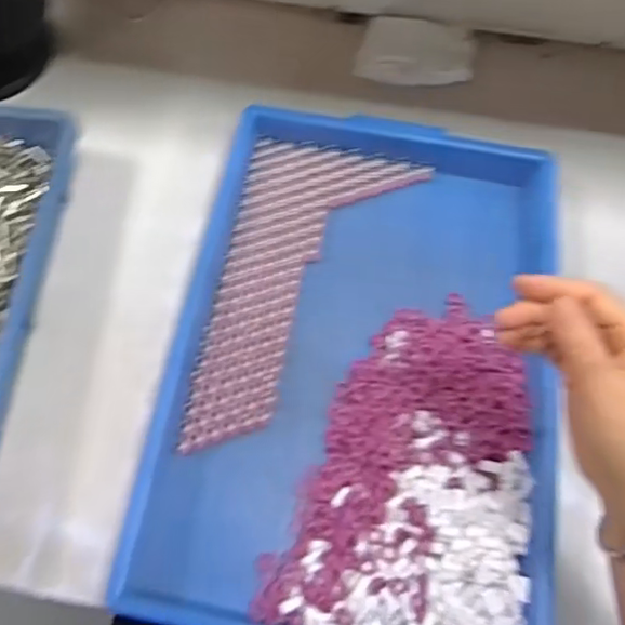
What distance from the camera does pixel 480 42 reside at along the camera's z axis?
26.91 inches

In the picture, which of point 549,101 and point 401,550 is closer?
point 401,550

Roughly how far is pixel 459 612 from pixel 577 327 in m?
0.227

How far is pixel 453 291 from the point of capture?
1.954 ft

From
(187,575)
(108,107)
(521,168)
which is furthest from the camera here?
(108,107)

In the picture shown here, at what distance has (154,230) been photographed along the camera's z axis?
2.004 ft

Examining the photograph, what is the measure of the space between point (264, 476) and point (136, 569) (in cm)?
12.6

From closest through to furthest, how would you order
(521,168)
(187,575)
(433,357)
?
(187,575) → (433,357) → (521,168)

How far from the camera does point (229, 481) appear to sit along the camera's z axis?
54.7 centimetres

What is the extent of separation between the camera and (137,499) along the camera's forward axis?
479mm

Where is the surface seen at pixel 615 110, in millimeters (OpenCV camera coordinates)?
(314, -210, 687)

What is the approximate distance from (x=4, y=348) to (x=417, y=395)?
0.314 metres

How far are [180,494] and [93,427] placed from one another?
9.3cm

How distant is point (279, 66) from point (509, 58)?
24.6 cm

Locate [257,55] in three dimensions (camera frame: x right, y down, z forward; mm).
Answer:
(-61, -286, 719)

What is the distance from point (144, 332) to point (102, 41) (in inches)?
13.35

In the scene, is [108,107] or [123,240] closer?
[123,240]

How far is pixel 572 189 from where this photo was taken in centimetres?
62.9

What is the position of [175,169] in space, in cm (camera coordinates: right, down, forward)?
(-13.4, -14.1, 64.3)

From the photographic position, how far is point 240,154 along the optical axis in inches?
23.32

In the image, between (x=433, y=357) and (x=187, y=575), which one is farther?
(x=433, y=357)

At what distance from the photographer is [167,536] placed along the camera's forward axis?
493 millimetres

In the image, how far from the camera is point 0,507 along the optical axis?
1.675 feet
